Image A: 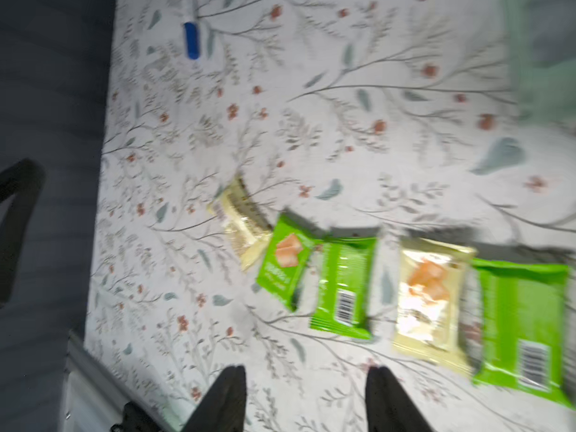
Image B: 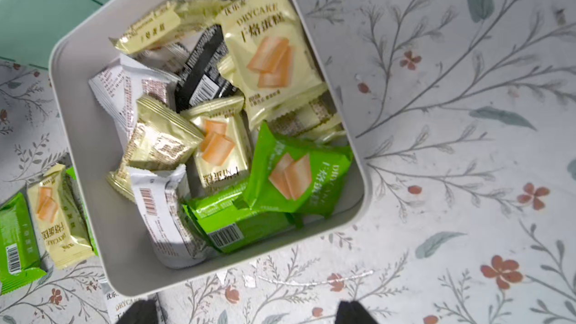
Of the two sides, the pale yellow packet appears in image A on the right.
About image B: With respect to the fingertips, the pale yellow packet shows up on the left side of the frame.
